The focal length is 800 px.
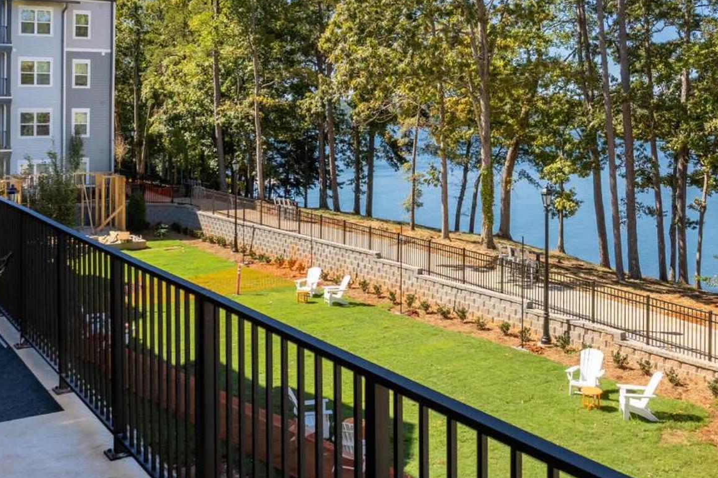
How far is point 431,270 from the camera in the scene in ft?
75.9

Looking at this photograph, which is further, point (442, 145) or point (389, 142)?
point (389, 142)

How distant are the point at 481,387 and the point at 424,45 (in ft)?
37.9

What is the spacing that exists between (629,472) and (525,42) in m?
17.1

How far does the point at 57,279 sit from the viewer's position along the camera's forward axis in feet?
16.1

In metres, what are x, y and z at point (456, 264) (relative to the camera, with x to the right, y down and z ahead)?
(2.80, 0.73, 22.99)

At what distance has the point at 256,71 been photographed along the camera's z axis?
1362 inches

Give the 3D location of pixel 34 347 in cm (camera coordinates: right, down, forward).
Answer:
(-234, 78, 576)

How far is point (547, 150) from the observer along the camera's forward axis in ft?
109

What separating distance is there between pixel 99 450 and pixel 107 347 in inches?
21.3

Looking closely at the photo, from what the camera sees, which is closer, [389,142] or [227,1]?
[227,1]

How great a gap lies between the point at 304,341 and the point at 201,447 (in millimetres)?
993

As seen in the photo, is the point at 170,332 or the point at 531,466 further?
the point at 531,466

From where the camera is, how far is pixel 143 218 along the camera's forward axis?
32989 mm

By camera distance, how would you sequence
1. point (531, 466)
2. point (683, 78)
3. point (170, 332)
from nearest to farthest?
point (170, 332) < point (531, 466) < point (683, 78)

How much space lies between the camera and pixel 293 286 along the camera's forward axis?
2554 centimetres

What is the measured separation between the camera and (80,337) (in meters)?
4.61

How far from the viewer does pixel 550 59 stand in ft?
89.1

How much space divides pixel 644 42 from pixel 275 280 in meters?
15.6

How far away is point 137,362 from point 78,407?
3.50 ft

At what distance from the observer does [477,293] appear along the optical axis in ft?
70.4

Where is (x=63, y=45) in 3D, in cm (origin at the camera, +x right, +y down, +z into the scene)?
(-1254, -820, 3335)

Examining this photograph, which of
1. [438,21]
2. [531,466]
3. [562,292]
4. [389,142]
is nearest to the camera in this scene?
[531,466]
